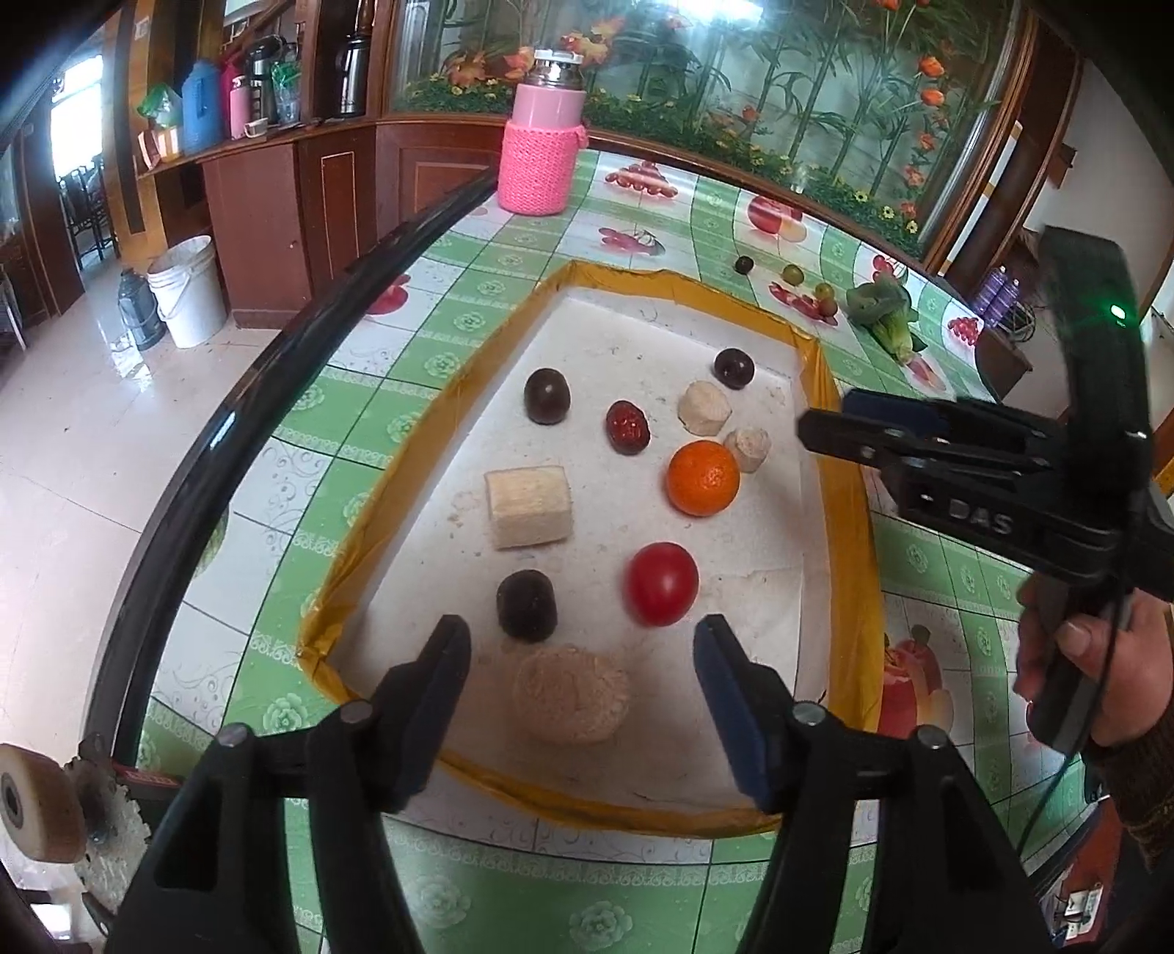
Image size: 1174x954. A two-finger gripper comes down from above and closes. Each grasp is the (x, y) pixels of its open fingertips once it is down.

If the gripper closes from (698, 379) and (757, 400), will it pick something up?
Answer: No

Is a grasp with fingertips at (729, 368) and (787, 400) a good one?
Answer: No

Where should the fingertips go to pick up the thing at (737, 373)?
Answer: [[689, 366], [767, 385]]

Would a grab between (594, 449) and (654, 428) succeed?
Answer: Yes

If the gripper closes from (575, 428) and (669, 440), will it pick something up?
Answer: Yes

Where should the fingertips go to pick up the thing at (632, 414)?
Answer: [[584, 432], [660, 439]]

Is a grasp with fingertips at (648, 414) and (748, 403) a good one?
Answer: Yes

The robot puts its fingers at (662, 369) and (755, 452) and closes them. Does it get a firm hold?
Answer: No

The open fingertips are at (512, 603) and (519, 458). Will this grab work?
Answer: Yes

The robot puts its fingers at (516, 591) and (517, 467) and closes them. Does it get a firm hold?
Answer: Yes

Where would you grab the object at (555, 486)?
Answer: [[450, 528], [595, 520]]

